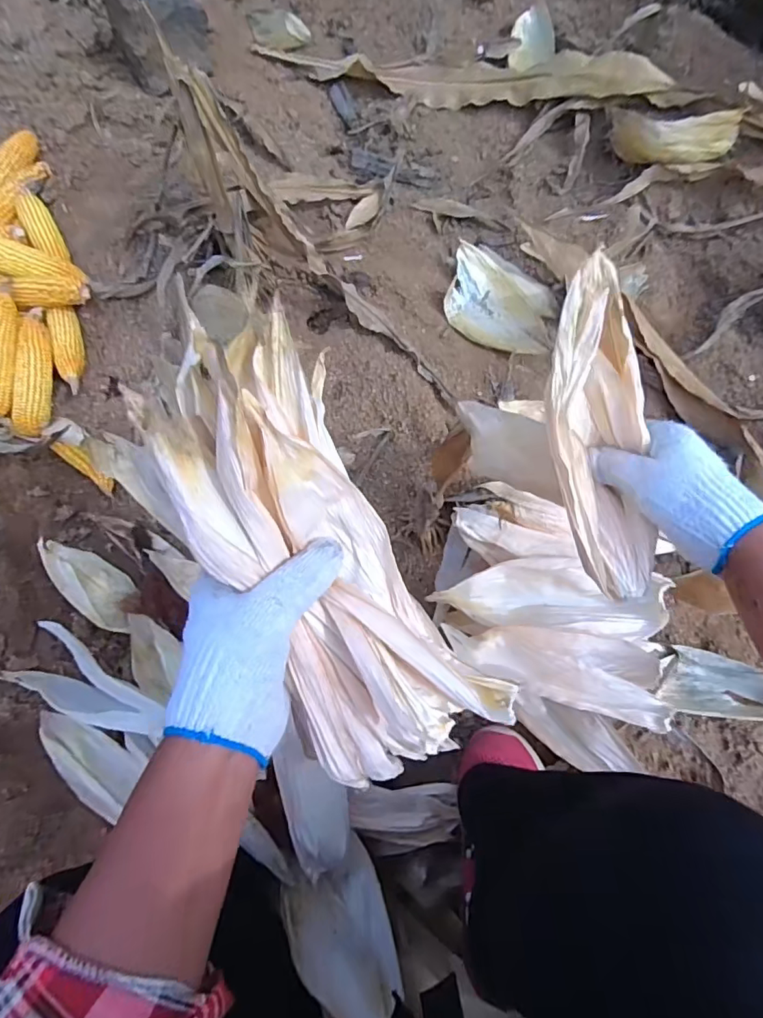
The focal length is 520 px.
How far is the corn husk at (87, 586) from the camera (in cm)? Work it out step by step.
Edges: (37, 550), (127, 613)
Physical size ~ 15.2 cm
Size in the image = sqrt((127 - 37)**2 + (613 - 550)**2) = 110 px
Distance from the camera = focal length * physical size / size in the image = 520 * 15.2 / 110 = 71.9 cm
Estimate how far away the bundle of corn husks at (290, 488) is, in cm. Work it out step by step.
Edges: (177, 278), (503, 723)
Physical size ~ 29.4 cm
Size in the image = sqrt((503 - 177)**2 + (723 - 278)**2) = 552 px
Distance from the camera = focal length * physical size / size in the image = 520 * 29.4 / 552 = 27.7 cm
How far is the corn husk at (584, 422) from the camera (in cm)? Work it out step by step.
Edges: (590, 255), (626, 599)
Physical size ~ 25.2 cm
Size in the image = sqrt((626 - 590)**2 + (599 - 255)**2) = 346 px
Distance from the camera = focal length * physical size / size in the image = 520 * 25.2 / 346 = 37.9 cm
